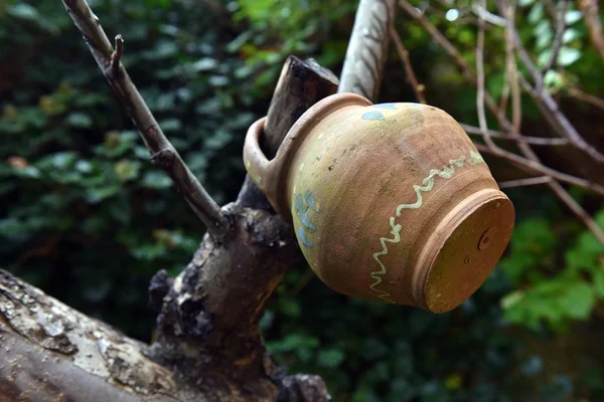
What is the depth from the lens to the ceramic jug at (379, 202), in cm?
44.4
